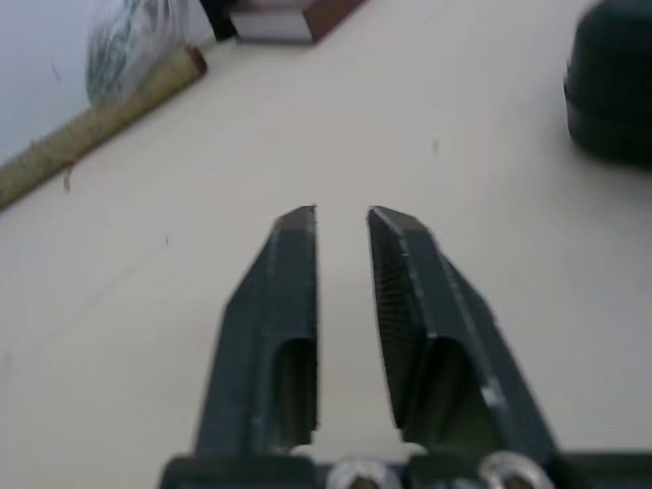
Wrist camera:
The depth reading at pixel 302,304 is 0.063 m.
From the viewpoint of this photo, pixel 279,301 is 0.063 m away.
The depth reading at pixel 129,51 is 0.436 m.
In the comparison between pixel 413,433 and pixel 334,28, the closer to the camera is pixel 413,433.
